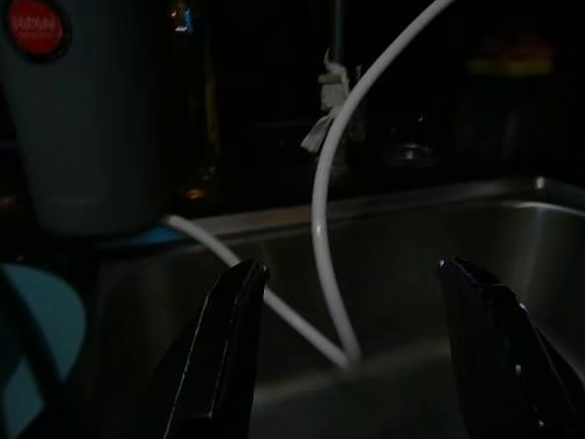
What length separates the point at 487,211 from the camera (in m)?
0.546

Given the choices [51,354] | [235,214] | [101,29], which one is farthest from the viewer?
[235,214]

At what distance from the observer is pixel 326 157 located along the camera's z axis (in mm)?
374

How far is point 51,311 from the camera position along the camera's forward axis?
0.248m

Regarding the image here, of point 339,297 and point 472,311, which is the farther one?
point 339,297

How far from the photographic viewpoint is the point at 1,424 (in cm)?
18.7

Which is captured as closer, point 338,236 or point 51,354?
point 51,354

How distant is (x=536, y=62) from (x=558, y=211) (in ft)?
0.591

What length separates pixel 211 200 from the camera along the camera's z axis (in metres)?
0.477

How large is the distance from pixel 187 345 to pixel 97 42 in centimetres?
32.1

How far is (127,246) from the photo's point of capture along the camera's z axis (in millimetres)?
436

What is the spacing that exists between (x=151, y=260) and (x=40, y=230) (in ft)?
0.305

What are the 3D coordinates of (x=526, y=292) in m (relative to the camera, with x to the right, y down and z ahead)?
(0.291, 0.091, 0.575)

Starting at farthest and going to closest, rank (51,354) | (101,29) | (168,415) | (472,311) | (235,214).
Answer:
(235,214) → (101,29) → (51,354) → (472,311) → (168,415)

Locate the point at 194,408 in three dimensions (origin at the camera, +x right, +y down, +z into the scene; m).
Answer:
(-0.013, 0.025, 0.064)

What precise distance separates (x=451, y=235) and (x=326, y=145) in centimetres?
23.7

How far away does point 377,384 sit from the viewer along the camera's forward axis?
529 mm

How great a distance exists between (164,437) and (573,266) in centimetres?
57.9

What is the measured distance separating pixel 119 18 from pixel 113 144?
3.59 inches

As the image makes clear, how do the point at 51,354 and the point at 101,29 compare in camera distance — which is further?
the point at 101,29

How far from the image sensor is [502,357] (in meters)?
0.074

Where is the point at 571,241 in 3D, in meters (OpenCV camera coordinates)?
(0.321, 0.025, 0.527)

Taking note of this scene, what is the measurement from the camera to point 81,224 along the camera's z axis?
38.6cm
